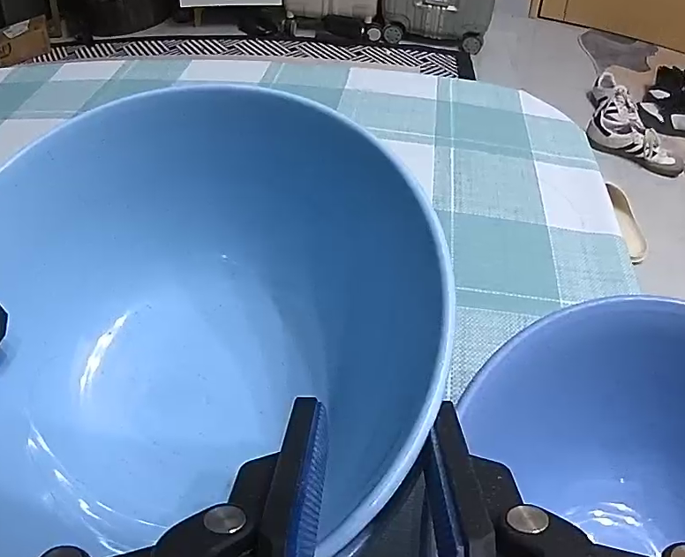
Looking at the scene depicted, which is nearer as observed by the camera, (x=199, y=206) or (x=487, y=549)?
(x=487, y=549)

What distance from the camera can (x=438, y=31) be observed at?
174.6 cm

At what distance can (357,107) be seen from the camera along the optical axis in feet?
1.542

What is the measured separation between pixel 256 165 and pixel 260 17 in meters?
1.881

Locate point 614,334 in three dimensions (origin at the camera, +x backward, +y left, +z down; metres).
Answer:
(-0.193, -0.107, 0.022)

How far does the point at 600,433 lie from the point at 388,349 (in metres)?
0.111

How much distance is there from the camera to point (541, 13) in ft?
7.108

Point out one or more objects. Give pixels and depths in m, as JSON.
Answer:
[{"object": "table", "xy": [522, 167], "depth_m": 0.419}, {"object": "smaller blue bowl", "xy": [683, 434], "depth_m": 0.199}, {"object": "large blue bowl", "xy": [188, 310], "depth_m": 0.221}]

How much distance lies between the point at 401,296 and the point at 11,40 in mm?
2223

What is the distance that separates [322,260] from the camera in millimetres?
208

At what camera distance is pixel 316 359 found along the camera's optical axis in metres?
0.206

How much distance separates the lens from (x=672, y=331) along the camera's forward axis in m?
0.191

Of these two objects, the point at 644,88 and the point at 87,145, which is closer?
the point at 87,145

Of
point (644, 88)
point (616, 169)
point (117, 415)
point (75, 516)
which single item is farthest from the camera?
point (644, 88)

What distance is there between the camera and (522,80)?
165.7 centimetres

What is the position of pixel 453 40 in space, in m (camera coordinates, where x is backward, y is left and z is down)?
(-1.772, -0.388, -0.856)

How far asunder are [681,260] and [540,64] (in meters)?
1.011

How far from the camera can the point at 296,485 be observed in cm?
8.9
